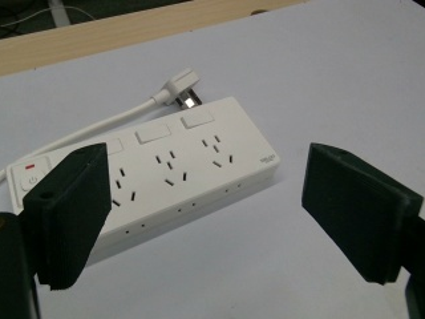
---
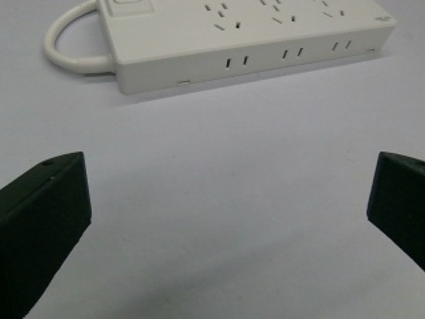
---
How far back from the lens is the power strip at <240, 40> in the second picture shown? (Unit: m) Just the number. 0.185
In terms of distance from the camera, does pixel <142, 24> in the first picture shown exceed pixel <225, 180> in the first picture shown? yes
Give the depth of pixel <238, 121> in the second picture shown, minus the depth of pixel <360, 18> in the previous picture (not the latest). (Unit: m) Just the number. -0.272
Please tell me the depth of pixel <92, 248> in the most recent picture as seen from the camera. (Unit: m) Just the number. 0.130
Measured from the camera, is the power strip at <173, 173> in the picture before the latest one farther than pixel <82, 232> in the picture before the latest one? yes
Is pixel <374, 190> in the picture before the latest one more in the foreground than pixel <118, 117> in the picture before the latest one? yes
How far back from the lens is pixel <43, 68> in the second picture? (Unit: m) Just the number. 0.183
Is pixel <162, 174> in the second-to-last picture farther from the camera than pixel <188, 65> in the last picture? yes
